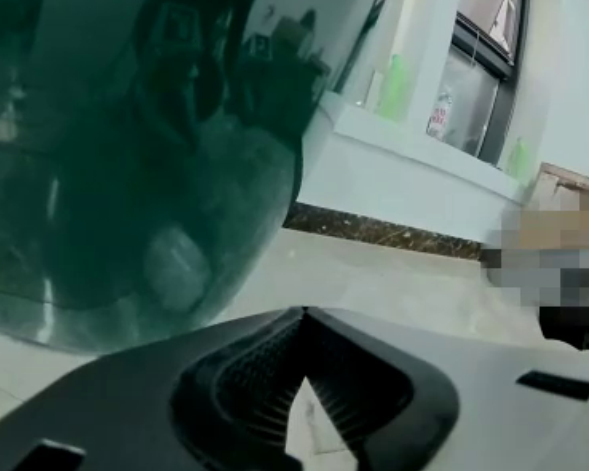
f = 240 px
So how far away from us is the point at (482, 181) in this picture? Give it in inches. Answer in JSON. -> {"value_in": 31.8}
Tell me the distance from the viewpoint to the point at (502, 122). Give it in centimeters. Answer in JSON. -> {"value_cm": 97.5}
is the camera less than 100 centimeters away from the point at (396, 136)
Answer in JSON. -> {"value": true}
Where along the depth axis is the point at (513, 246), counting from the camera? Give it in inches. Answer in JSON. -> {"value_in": 35.8}
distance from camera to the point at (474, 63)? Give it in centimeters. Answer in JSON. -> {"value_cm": 90.1}
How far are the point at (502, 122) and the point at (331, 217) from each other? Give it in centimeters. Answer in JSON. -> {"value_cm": 117.7}
